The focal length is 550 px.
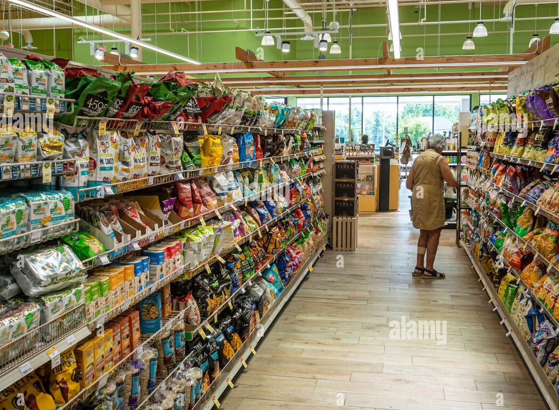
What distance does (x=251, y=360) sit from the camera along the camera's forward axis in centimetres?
469

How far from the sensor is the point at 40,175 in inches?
79.7

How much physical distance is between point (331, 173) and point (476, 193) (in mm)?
2398

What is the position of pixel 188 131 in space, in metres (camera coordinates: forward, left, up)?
(4.00, 0.67, 0.53)

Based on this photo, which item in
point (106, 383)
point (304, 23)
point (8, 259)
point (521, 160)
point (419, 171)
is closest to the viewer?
point (8, 259)

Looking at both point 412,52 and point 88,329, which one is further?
point 412,52

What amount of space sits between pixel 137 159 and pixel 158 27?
16641 millimetres

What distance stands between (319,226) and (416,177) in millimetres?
1894

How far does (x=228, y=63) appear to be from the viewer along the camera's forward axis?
8978mm

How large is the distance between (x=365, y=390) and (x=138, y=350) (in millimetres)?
2033

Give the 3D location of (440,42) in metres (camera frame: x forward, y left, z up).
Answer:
(18.89, -5.40, 5.48)

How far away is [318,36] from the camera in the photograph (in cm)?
1336

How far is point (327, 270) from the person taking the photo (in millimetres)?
8117

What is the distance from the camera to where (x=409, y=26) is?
61.7 ft

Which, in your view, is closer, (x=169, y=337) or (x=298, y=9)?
(x=169, y=337)

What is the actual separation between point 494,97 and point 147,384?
72.5 feet

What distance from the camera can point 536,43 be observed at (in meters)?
8.82

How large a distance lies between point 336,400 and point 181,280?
146cm

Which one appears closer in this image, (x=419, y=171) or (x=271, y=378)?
(x=271, y=378)

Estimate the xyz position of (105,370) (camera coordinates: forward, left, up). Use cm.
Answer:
(247, 80, -76)

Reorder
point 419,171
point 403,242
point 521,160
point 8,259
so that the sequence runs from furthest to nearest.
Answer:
point 403,242, point 419,171, point 521,160, point 8,259

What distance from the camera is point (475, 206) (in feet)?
27.0

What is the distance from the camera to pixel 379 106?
2384 cm
